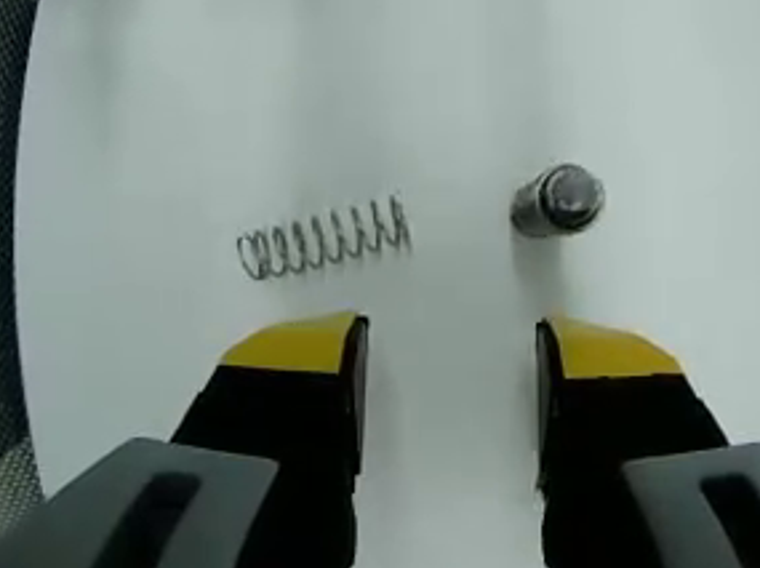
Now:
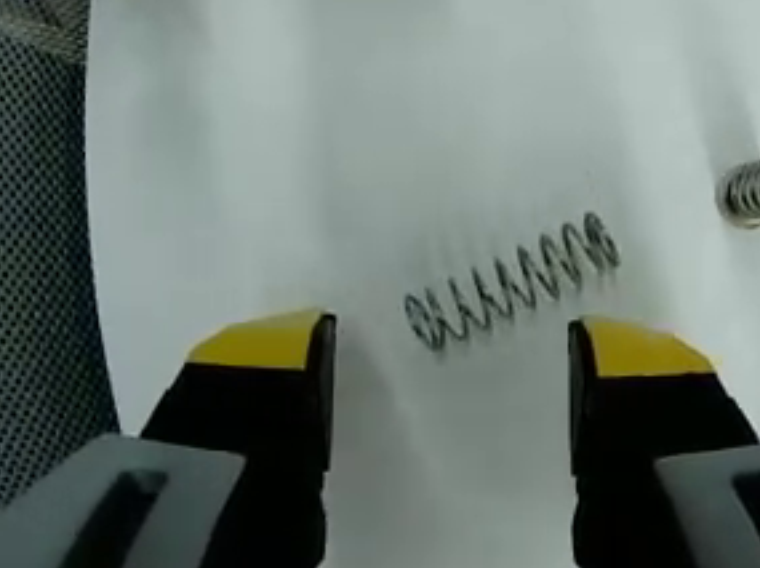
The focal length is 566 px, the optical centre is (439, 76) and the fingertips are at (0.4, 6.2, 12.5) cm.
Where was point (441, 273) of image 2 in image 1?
[272, 223]
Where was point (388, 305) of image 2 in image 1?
[230, 240]
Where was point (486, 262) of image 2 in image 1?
[306, 219]
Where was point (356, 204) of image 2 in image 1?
[234, 170]
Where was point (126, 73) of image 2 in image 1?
[70, 24]
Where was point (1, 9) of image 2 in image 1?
out of view
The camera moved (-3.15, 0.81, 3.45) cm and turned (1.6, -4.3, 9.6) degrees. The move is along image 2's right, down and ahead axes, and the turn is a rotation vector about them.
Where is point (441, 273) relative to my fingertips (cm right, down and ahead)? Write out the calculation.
Same point in image 1: (272, 223)
Lens distortion: too large to triangulate
Estimated depth ≈ 14.0 cm
Right of the camera ≈ 0.0 cm
Down from the camera ≈ 5.1 cm
Offset = (right, down, depth) - fingertips = (0.0, 5.1, 14.0) - (0.4, 6.2, 12.5) = (-0.4, -1.1, 1.5) cm
If I closed now, would that point be between the fingertips? maybe
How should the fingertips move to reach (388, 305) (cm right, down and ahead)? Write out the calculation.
Same point in image 1: (230, 240)
Lens distortion: too large to triangulate
Estimated depth ≈ 13.9 cm
Right of the camera ≈ -1.4 cm
Down from the camera ≈ 6.0 cm
Offset = (right, down, depth) - fingertips = (-1.4, 6.0, 13.9) - (0.4, 6.2, 12.5) = (-1.8, -0.2, 1.4) cm
If I closed now, would that point be between the fingertips? maybe
